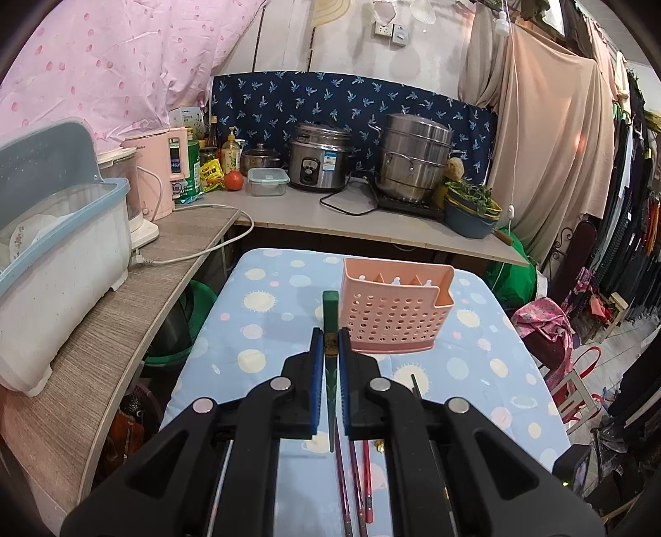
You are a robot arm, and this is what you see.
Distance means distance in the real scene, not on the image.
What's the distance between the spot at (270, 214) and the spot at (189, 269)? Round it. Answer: 37 cm
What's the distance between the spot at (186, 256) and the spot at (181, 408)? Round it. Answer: 30 cm
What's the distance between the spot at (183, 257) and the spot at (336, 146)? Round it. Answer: 70 cm
